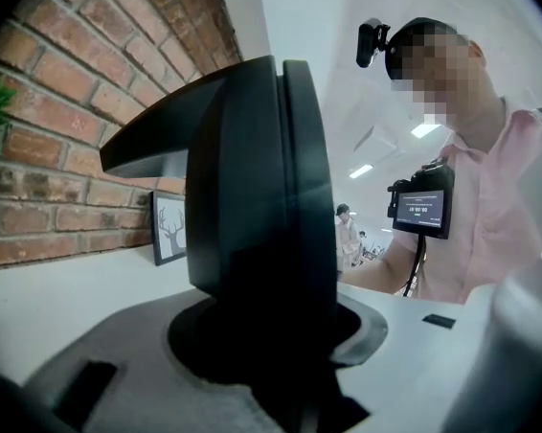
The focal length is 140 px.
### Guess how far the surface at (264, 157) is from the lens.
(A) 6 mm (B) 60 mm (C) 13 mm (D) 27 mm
(B) 60 mm

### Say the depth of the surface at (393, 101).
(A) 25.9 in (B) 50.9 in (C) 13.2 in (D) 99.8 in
(B) 50.9 in

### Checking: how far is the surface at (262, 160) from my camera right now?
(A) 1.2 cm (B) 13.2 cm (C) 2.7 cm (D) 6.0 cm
(D) 6.0 cm

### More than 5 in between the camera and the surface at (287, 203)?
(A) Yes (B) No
(B) No

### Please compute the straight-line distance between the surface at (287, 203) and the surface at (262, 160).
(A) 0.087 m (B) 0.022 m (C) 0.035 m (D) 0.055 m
(B) 0.022 m

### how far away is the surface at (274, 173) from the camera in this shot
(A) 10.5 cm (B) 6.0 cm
(B) 6.0 cm

